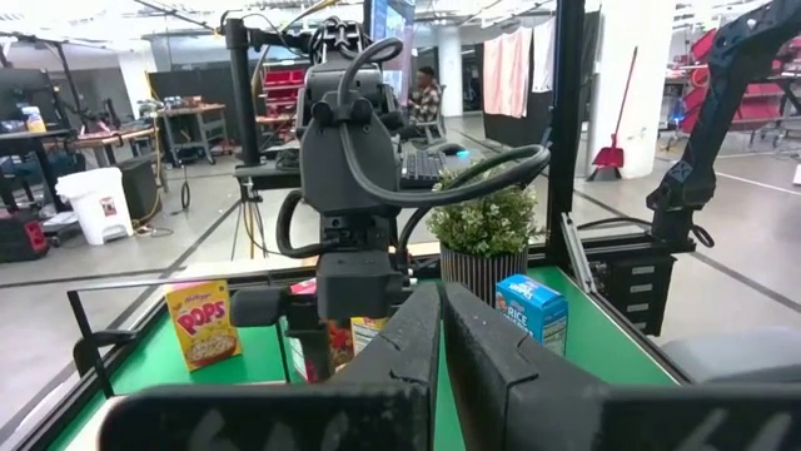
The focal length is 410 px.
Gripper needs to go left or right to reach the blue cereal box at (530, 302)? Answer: Right for the blue cereal box at (530, 302).
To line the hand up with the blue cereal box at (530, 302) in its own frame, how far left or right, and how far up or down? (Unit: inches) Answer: It's 4.9in right and 6.6in down in the gripper's frame.
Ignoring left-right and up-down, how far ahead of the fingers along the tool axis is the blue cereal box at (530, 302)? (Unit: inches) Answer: The blue cereal box at (530, 302): 11.3in.
